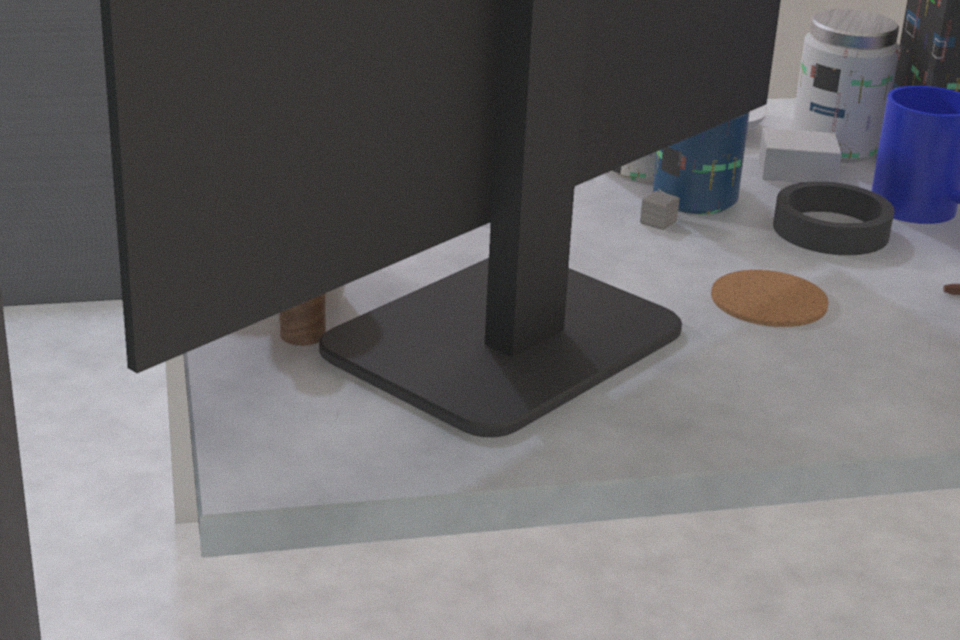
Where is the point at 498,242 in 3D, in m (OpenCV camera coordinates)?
(0.012, -0.050, 1.004)

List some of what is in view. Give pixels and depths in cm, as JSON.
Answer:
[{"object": "monitor", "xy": [401, 164], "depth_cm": 91.9}, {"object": "cube", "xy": [659, 210], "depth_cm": 124.3}]

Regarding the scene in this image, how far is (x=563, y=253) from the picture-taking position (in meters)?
1.035

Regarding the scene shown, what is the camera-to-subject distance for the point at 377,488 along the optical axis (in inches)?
35.66

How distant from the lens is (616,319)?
1.086 metres

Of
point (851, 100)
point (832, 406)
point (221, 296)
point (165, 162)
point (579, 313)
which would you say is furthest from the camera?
point (851, 100)

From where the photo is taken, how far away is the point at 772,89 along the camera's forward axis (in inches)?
76.13

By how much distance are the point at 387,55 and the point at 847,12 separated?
65.9cm

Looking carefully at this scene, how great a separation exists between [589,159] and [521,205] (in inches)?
4.25

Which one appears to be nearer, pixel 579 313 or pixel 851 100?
pixel 579 313

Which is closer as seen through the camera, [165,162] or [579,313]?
[165,162]

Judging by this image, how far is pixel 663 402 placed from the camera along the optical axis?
3.304 feet

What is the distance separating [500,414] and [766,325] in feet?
0.807

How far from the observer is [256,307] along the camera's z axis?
867 millimetres

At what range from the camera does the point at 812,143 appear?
135.3cm

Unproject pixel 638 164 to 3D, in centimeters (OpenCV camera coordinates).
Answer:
(13.6, -13.3, 132.5)

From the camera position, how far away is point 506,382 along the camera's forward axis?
1.002 m

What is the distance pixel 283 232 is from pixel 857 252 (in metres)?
0.543
